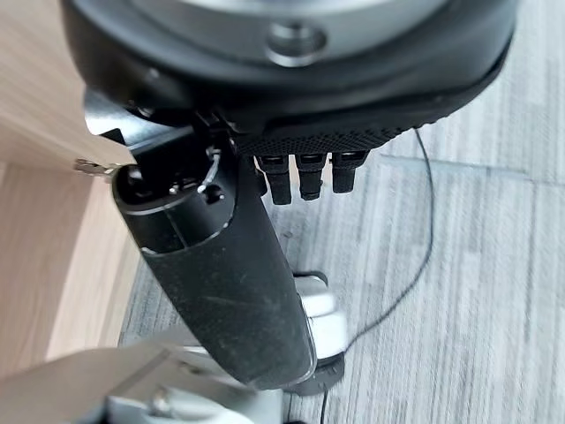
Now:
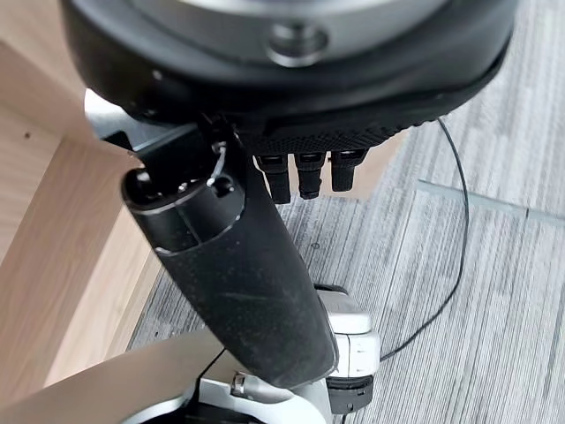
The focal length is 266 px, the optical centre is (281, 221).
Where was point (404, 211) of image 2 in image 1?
[371, 187]
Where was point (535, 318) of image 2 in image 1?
[507, 269]
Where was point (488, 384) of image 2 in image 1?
[471, 339]
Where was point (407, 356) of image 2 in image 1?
[390, 325]
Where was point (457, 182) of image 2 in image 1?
[418, 152]
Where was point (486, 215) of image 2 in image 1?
[449, 180]
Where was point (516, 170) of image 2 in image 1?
[473, 131]
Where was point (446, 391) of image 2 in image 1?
[432, 352]
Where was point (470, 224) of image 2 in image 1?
[435, 191]
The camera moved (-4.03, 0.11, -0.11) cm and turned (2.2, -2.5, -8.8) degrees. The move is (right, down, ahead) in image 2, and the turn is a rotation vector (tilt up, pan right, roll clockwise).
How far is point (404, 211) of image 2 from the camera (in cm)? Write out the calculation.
Match in image 1: (371, 187)
Lens distortion: small
Without the rotation = (371, 187) rotated by (-2.2, 2.5, 8.8) degrees = (387, 212)
Parallax in x = 387 - 404 = -17 px
Pixels from centre = 387 - 281 = 106 px
Depth = (focal length * move right - pixels from centre * move ahead) / parallax = (266 * (-4.03) - 106 * (-0.11)) / (-17) = (-1071.98 - (-11.66)) / (-17) = -1060.32 / (-17) = 62.4 cm
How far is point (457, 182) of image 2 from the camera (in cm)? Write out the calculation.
Match in image 1: (418, 152)
Lens distortion: small
Without the rotation = (418, 152) rotated by (-2.2, 2.5, 8.8) degrees = (440, 184)
Parallax in x = 440 - 457 = -17 px
Pixels from centre = 440 - 281 = 159 px
Depth = (focal length * move right - pixels from centre * move ahead) / parallax = (266 * (-4.03) - 159 * (-0.11)) / (-17) = (-1071.98 - (-17.49)) / (-17) = -1054.49 / (-17) = 62.0 cm
